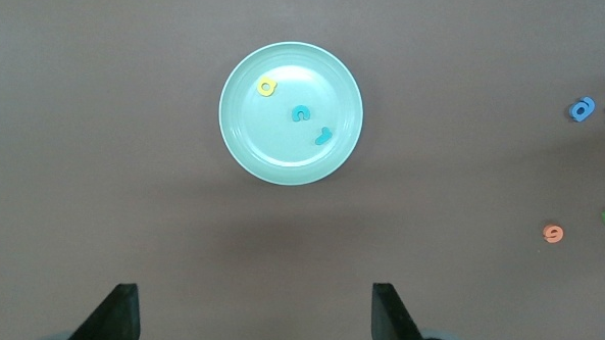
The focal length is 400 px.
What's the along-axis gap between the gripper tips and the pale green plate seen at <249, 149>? approximately 40.0 cm
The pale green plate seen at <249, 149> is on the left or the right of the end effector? left
